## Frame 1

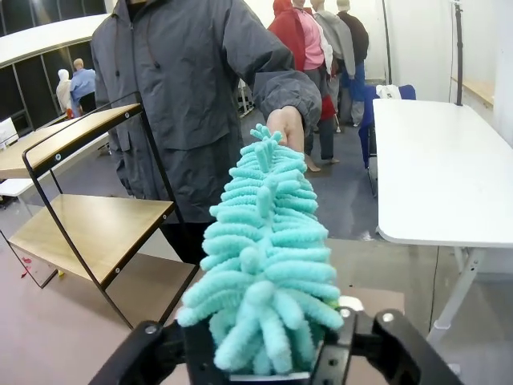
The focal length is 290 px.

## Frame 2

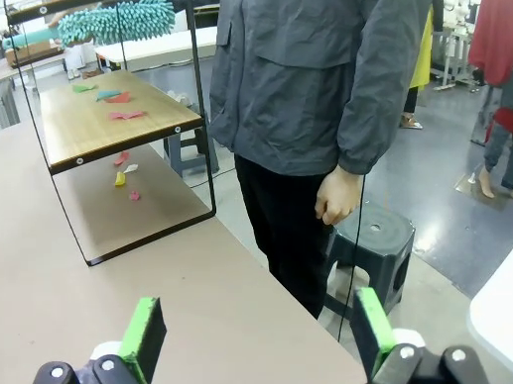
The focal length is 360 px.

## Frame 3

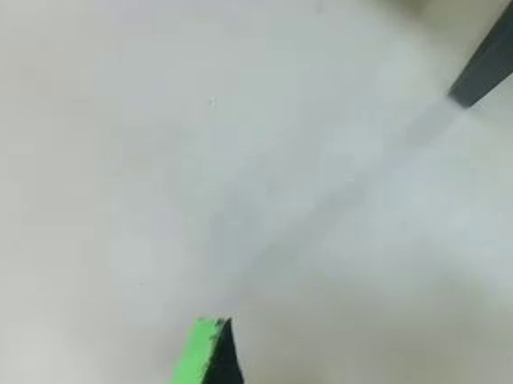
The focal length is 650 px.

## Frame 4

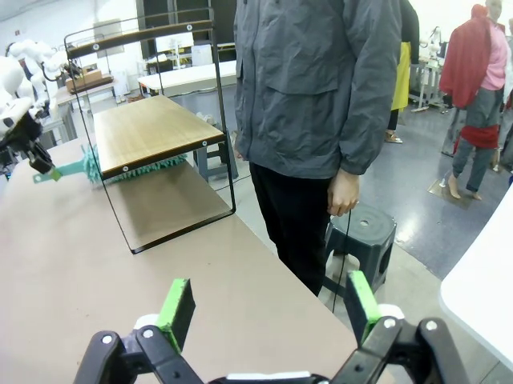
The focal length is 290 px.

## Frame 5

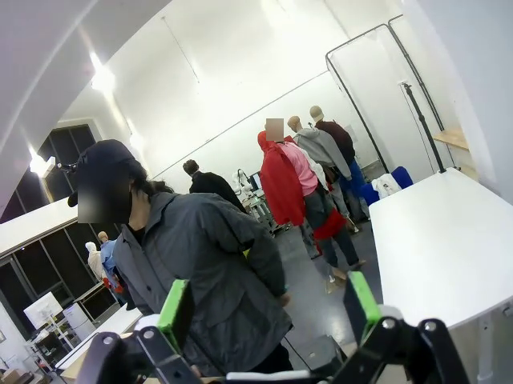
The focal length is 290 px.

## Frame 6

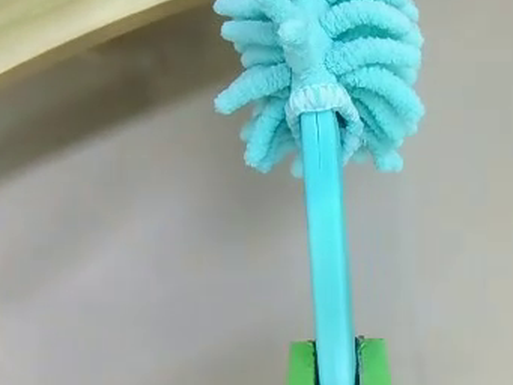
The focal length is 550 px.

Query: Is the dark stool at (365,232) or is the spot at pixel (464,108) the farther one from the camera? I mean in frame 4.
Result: the spot at pixel (464,108)
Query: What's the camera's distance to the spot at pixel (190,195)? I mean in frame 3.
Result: 10.4 inches
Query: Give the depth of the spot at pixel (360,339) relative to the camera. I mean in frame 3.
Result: 10.0 inches
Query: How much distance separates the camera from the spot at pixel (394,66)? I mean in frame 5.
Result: 113.4 inches
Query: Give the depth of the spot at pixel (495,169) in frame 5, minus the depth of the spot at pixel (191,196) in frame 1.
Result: 10.4 inches
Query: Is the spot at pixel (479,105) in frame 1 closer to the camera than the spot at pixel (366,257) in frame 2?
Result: no
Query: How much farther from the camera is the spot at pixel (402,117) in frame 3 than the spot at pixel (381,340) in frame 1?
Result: 6.7 inches
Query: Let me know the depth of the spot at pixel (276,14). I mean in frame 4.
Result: 19.9 inches
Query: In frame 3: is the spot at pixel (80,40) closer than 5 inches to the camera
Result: no
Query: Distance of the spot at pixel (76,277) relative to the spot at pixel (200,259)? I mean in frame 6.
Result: 3.6 inches
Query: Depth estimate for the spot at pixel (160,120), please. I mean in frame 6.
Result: 15.6 inches
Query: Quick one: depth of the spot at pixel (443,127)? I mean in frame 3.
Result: 10.2 inches
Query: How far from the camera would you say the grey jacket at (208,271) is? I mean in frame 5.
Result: 31.5 inches
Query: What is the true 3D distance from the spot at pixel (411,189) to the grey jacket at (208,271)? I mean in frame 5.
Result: 49.5 inches
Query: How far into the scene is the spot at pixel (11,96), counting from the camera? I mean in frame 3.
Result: 10.7 inches
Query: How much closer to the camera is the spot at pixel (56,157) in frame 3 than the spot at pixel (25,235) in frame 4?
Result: 9.5 inches
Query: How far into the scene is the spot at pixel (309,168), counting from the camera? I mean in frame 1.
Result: 99.9 inches
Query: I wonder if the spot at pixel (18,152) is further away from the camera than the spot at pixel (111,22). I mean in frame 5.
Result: yes
